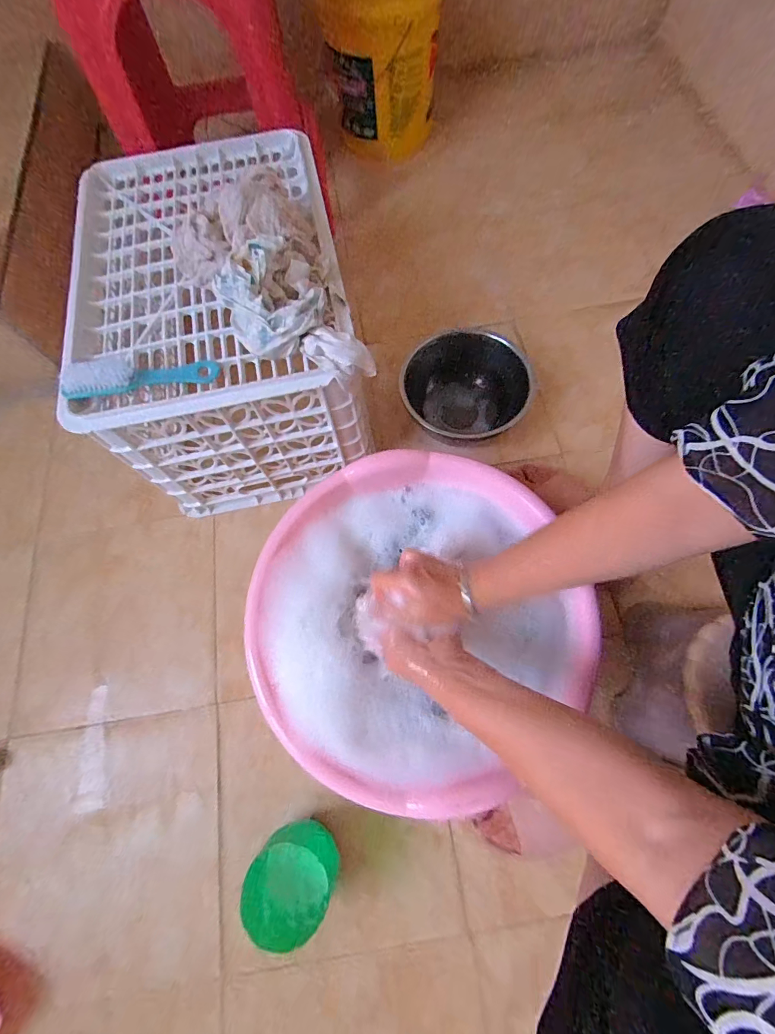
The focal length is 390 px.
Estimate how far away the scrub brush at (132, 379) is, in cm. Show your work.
Opposite edges: (59, 386), (220, 365)
Physical size parallel to the image plane ≈ 17.9 cm
Size in the image = √((220 - 59)² + (386 - 365)²) = 162 px
Distance = focal length × physical size / size in the image = 390 × 17.9 / 162 = 43.1 cm
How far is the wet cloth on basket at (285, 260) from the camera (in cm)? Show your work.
Opposite edges: (251, 169), (342, 376)
Physical size parallel to the image plane ≈ 25.3 cm
Size in the image = √((342 - 251)² + (376 - 169)²) = 226 px
Distance = focal length × physical size / size in the image = 390 × 25.3 / 226 = 43.7 cm
